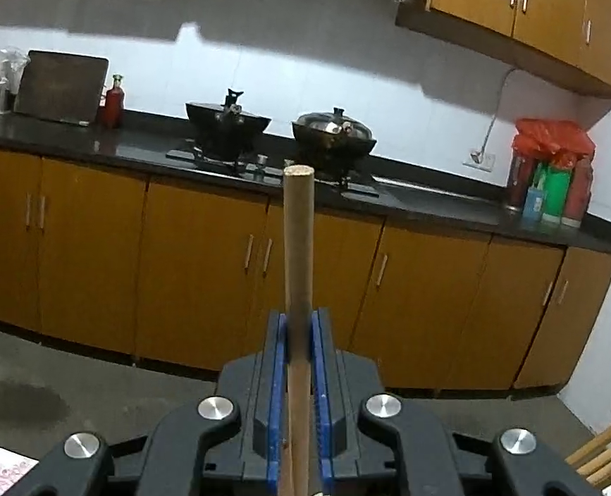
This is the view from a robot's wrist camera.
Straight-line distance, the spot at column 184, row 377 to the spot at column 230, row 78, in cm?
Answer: 122.4
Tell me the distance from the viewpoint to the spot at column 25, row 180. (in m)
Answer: 1.206
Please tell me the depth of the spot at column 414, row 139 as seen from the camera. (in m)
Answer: 1.898
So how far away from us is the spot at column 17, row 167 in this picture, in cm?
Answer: 118.9
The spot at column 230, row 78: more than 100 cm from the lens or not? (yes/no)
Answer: Yes
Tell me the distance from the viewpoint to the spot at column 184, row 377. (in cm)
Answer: 152.3
